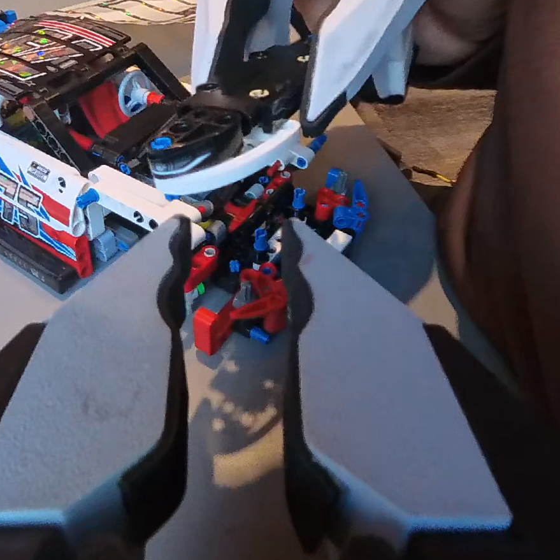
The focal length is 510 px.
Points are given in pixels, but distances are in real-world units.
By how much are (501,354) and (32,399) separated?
19.5 cm

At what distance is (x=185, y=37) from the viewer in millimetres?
411

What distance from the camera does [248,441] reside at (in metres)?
0.19

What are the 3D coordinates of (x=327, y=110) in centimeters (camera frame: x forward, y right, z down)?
(14.3, 1.2, -4.7)

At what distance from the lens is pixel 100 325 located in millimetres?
91

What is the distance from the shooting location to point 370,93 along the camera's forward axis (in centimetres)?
28.0

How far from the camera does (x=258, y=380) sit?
20.5cm

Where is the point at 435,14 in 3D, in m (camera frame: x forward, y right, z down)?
(0.239, 0.069, -0.121)

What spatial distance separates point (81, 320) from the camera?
9.2cm

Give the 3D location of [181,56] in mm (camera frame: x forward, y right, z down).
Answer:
(390, -80, -174)

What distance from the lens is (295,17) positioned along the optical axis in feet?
0.81

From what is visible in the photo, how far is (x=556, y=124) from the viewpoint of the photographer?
174 mm

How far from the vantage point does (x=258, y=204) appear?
8.86 inches
